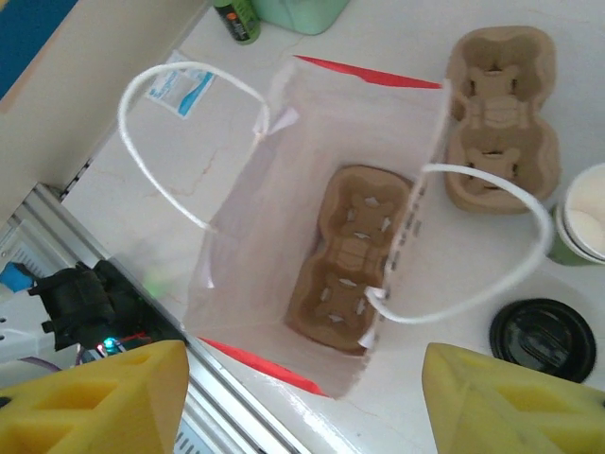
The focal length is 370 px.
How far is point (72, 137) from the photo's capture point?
65.1 cm

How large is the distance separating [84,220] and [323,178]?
42.5 cm

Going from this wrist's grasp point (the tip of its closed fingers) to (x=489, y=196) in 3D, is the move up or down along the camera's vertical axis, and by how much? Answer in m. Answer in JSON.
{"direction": "up", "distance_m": 0.066}

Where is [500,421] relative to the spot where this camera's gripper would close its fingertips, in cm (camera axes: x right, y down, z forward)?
(3.1, -0.2, -3.4)

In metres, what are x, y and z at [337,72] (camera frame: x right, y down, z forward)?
(0.025, -0.106, 0.254)

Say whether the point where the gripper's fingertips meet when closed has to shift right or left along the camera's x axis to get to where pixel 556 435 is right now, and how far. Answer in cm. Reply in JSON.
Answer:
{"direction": "right", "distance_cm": 3.9}

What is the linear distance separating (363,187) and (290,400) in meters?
0.282

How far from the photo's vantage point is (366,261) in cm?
43.8

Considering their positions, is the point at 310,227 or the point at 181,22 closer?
the point at 310,227

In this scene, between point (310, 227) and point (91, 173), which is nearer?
point (310, 227)

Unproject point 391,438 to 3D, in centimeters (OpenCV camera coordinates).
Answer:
(10.5, 24.4, 42.5)

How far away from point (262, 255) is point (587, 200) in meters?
0.337

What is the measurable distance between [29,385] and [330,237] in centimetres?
39.6

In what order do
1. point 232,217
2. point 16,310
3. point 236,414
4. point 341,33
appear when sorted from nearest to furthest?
point 232,217, point 16,310, point 236,414, point 341,33

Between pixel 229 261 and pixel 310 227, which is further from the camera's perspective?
pixel 310 227

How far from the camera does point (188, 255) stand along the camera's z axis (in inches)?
21.54

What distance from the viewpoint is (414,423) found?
423mm

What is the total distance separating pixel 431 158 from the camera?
0.226m

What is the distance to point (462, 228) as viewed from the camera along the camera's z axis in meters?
0.456

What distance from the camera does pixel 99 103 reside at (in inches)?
25.73

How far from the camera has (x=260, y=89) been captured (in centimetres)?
57.9

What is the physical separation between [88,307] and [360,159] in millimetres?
360

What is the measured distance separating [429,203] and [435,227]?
3.2 centimetres

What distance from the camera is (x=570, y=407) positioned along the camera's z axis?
0.209ft

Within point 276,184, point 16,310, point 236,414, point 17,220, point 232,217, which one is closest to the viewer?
point 232,217

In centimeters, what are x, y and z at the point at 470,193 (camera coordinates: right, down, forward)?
(18.4, -3.6, 40.2)

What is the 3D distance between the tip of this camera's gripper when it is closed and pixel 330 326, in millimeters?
358
